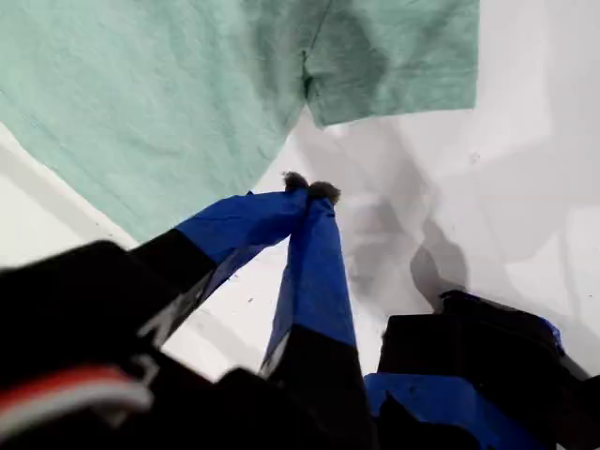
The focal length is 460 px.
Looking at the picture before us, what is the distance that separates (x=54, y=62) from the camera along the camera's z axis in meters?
0.309

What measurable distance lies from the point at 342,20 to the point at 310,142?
0.071 metres

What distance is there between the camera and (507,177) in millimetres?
247

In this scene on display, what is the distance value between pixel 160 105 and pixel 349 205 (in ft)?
0.449

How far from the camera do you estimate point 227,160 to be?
30.0 centimetres

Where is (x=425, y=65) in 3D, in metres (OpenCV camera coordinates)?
(0.064, -0.081, 0.232)

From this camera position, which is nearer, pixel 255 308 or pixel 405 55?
pixel 405 55

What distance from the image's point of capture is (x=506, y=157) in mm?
242

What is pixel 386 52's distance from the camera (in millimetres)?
233

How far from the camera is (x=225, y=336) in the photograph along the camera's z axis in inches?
15.44

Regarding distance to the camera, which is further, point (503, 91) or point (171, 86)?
point (171, 86)

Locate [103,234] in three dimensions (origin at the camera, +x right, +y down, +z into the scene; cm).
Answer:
(-15.7, 0.8, 37.6)

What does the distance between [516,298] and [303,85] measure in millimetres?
180

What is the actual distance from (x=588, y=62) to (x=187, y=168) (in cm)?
23.3

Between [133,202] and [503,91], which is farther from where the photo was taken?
[133,202]

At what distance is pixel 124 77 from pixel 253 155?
0.098 metres

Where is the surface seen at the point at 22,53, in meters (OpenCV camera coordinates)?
(-0.185, -0.116, 0.313)

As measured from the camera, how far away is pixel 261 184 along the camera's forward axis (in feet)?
0.985

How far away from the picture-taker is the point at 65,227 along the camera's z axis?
1.263 feet

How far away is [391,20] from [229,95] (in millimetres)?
104

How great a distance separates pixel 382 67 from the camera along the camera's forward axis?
23.8 centimetres
